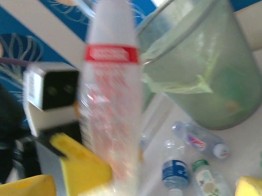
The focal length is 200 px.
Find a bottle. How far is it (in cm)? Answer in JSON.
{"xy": [111, 109], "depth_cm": 15.9}
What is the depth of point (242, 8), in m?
0.548
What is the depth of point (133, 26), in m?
0.161
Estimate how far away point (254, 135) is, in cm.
44.4
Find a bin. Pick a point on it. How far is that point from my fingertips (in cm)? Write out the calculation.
Where the fingertips would meet: pixel (145, 185), depth ≈ 9.4 cm
Bin: pixel (209, 69), depth ≈ 36.7 cm
Ahead = object depth − fingertip depth = 36.7 − 9.4 = 27.3 cm
Right of the fingertips ≈ 12.3 cm
Down from the fingertips ≈ -11.7 cm
Total distance = √(ahead² + right² + down²) = √(27.3² + 12.3² + (-11.7)²) = 32.1 cm
